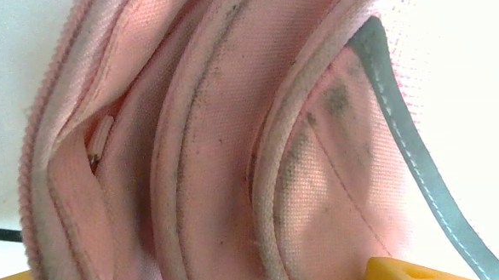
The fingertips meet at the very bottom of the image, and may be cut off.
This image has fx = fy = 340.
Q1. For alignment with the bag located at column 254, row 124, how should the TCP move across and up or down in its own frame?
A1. Right by 0.6cm; up by 4.2cm

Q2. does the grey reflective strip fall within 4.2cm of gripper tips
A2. No

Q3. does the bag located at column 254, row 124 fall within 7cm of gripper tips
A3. Yes

